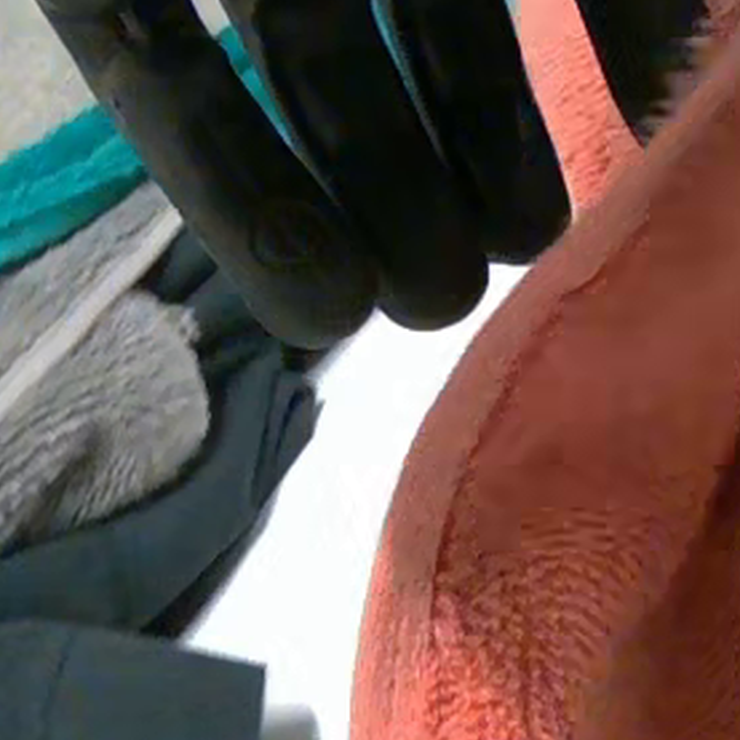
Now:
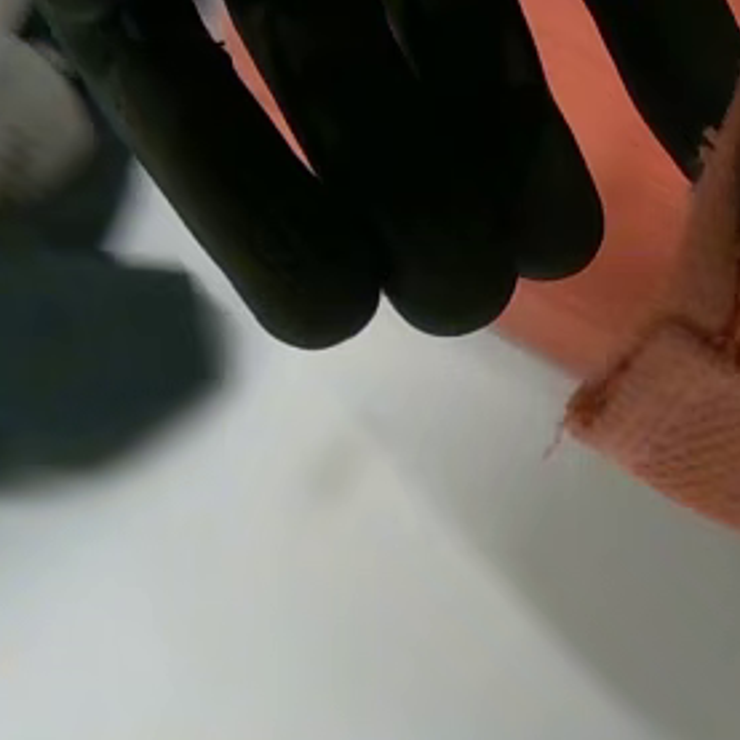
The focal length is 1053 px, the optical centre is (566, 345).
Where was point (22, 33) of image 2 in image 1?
[153, 288]
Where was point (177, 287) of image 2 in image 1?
[224, 702]
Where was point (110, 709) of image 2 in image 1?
out of view
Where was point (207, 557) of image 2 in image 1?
out of view
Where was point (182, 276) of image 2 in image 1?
[239, 681]
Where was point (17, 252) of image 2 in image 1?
[49, 597]
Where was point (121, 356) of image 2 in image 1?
out of view
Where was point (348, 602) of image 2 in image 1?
out of view
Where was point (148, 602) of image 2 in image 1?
out of view
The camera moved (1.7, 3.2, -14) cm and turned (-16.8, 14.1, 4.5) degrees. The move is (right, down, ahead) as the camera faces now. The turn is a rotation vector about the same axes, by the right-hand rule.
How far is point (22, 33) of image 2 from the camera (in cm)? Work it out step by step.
Same point in image 1: (153, 288)
Lens distortion: small
With the camera's turn undone = (153, 288) rotated by (16.8, -14.1, -4.5) degrees = (-245, -19)
Parallax in x = -245 - 22 = -267 px
Pixels from centre = -245 - 566 = -811 px
Depth = (focal length * move right - pixels from centre * move ahead) / parallax = (1053 * 1.7 - (-811) * (-14)) / (-267) = (1790.1 - 11354) / (-267) = -9563.9 / (-267) = 35.8 cm
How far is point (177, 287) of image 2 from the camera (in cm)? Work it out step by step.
Same point in image 1: (224, 702)
Lens distortion: small
With the camera's turn undone = (224, 702) rotated by (16.8, -14.1, -4.5) degrees = (-43, 438)
Parallax in x = -43 - 177 = -220 px
Pixels from centre = -43 - 566 = -609 px
Depth = (focal length * move right - pixels from centre * move ahead) / parallax = (1053 * 1.7 - (-609) * (-14)) / (-220) = (1790.1 - 8526) / (-220) = -6735.9 / (-220) = 30.6 cm
